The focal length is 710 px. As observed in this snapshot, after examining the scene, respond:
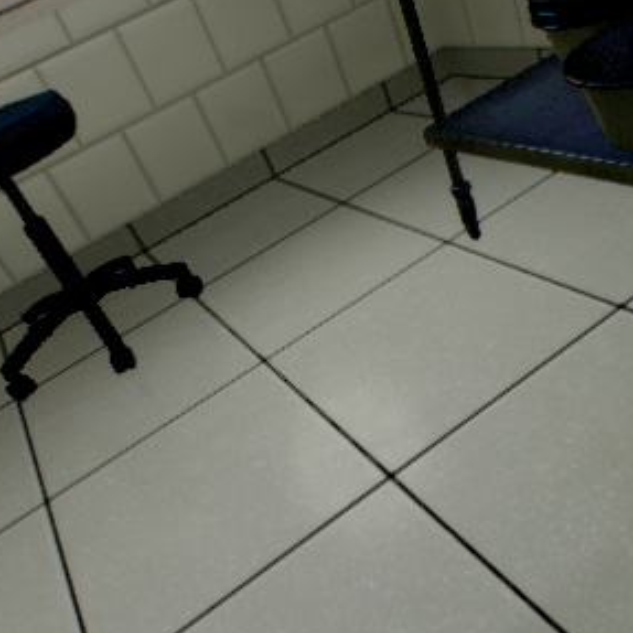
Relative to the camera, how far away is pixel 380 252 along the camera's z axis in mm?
1697

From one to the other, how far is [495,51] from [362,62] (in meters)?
0.45

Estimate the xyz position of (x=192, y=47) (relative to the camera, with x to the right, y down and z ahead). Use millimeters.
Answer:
(-365, -804, 2216)

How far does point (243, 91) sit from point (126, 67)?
1.20 feet

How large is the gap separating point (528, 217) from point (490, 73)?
105 centimetres

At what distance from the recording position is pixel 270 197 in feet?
7.55

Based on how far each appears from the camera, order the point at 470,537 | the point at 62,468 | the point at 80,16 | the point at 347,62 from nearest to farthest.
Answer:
the point at 470,537 < the point at 62,468 < the point at 80,16 < the point at 347,62

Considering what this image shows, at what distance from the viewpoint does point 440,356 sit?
1.27m

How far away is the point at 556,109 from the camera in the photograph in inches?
50.8

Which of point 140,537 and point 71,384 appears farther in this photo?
point 71,384

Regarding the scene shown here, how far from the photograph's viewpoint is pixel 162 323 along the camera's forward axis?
1835 millimetres

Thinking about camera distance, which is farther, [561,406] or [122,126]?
[122,126]

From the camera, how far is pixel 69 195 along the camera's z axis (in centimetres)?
219

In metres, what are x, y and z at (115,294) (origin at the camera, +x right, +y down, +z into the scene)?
(-0.58, -0.06, 2.12)

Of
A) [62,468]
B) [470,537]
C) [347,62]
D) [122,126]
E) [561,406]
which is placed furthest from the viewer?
[347,62]

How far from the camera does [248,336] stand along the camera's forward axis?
5.27ft

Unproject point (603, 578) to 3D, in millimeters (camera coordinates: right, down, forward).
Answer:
(339, 310, 795)

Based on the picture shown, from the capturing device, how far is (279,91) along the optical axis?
93.5 inches

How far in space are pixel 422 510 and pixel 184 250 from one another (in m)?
1.42

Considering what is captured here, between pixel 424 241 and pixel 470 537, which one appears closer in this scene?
pixel 470 537

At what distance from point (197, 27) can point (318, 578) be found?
1.78 meters

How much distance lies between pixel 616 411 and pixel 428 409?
0.98 feet

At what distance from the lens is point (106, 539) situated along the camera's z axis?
1.21 meters
